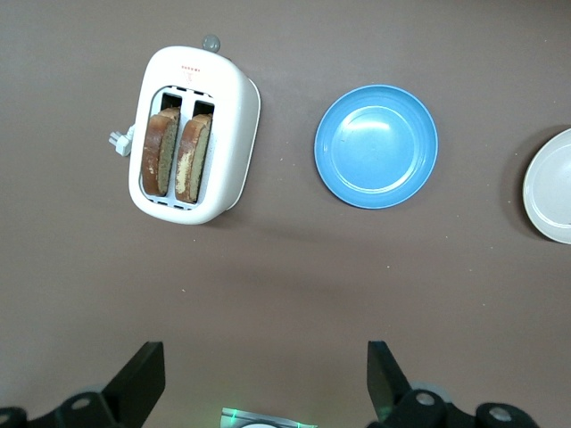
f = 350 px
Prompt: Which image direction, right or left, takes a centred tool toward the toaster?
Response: left

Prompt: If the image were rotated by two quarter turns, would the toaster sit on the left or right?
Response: right

